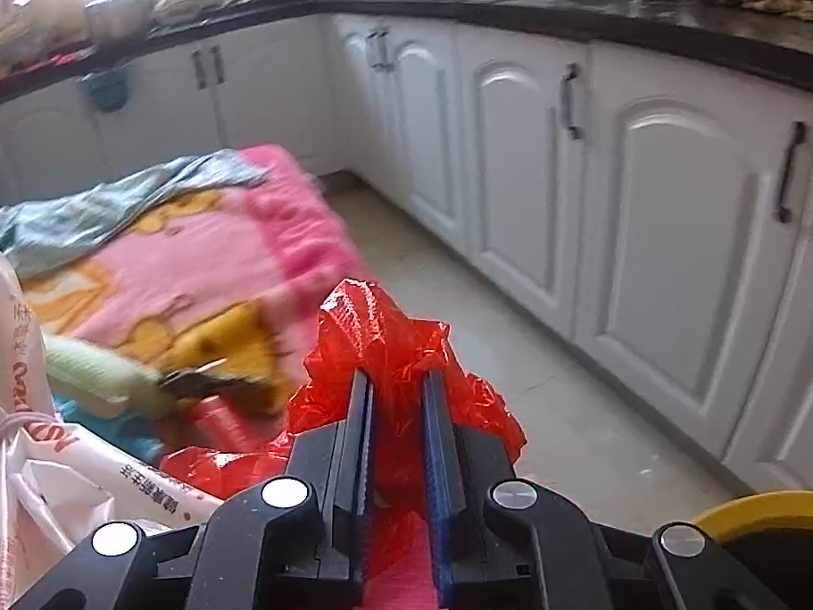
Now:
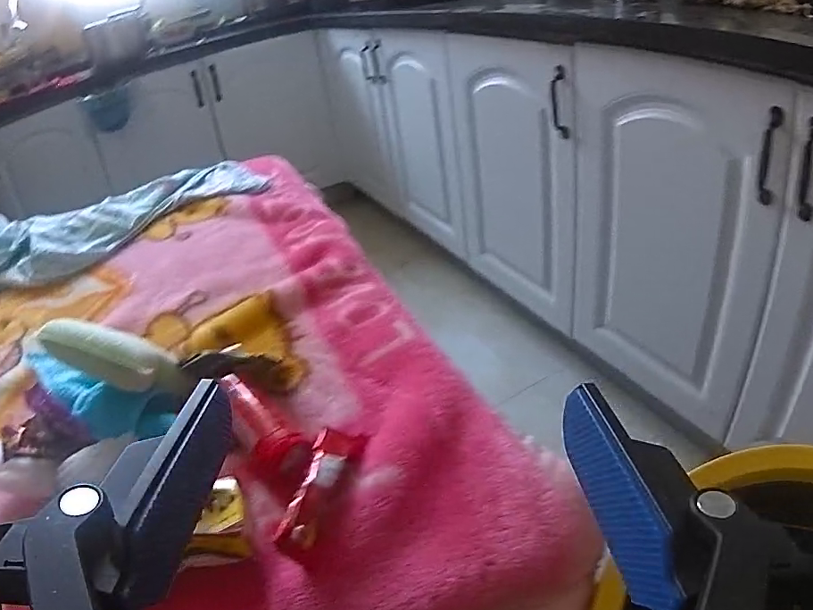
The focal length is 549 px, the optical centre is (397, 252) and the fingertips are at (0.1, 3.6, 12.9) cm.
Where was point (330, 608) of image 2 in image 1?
out of view
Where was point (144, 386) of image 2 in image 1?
[116, 412]
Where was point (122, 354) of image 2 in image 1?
[93, 380]
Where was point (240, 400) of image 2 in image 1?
[220, 427]
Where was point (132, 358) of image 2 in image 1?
[103, 385]
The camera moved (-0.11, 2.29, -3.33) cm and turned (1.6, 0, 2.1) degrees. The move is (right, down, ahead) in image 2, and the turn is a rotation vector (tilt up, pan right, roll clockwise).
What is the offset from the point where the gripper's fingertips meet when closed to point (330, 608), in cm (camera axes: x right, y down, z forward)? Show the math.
Same point in image 1: out of view, so can't triangulate
Estimated depth: about 23.0 cm
Right of the camera: about -3.4 cm
Down from the camera: about 17.7 cm
Offset = (right, down, depth) - fingertips = (-3.4, 17.7, 23.0) - (0.1, 3.6, 12.9) = (-3.5, 14.1, 10.1) cm
Between the fingers? no
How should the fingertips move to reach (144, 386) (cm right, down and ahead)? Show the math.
Same point in image 1: (116, 412)
Lens distortion: too large to triangulate
Estimated depth: about 30.2 cm
Right of the camera: about -15.5 cm
Down from the camera: about 8.1 cm
Offset = (right, down, depth) - fingertips = (-15.5, 8.1, 30.2) - (0.1, 3.6, 12.9) = (-15.6, 4.5, 17.3) cm
Between the fingers? no
